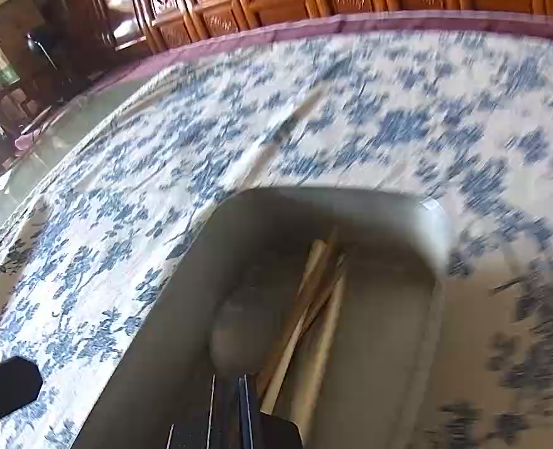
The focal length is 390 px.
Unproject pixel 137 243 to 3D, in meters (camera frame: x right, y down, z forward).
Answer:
(-0.115, 0.014, 0.308)

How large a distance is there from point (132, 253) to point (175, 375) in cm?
14.7

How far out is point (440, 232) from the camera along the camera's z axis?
0.528 ft

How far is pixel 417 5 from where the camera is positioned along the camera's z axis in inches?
38.28

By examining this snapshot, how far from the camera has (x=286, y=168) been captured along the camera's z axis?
319 mm

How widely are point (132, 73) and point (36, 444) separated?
1425 millimetres

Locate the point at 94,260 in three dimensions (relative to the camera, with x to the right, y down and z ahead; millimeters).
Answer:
(-158, 28, 312)

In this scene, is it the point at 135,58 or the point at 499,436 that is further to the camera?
the point at 135,58

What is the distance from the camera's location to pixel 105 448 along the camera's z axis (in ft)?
0.454

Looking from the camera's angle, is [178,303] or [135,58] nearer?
[178,303]

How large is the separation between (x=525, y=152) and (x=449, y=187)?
0.084 meters

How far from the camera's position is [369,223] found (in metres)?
0.198

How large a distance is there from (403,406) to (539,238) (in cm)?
13.6

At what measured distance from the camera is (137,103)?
1.964 ft

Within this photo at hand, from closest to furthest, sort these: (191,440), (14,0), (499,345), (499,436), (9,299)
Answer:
(191,440) < (499,436) < (499,345) < (9,299) < (14,0)

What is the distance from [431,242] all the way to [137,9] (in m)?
1.665

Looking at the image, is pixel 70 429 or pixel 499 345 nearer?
pixel 499 345

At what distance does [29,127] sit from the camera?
132.2 cm

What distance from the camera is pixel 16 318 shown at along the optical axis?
29.0 centimetres

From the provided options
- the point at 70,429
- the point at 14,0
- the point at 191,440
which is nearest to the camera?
the point at 191,440

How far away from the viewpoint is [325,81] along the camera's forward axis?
16.93 inches

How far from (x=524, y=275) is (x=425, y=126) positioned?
0.168 meters

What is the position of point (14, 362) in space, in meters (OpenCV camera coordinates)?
(-0.089, 0.044, 0.103)
